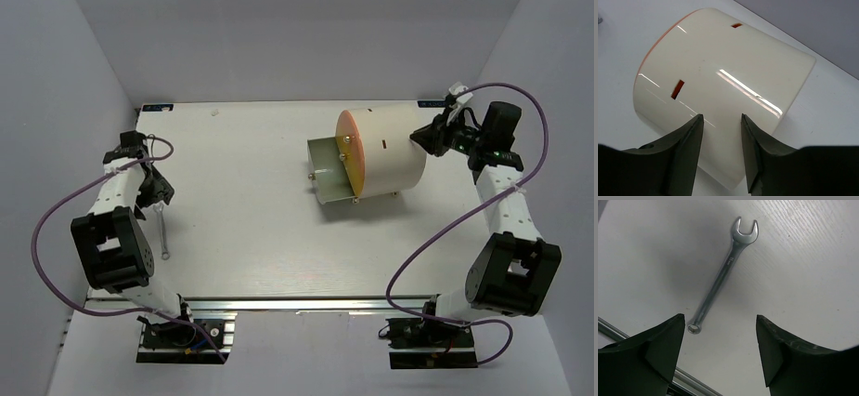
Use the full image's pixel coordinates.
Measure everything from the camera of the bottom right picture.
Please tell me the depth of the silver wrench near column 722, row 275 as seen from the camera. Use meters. 0.213 m
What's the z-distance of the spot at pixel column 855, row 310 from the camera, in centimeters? 22.2 cm
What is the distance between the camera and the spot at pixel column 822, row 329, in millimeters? 245 mm
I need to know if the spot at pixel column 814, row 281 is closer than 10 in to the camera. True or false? True
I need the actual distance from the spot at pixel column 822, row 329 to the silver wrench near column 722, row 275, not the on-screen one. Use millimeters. 175 mm
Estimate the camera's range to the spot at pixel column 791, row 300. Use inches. 8.8 in
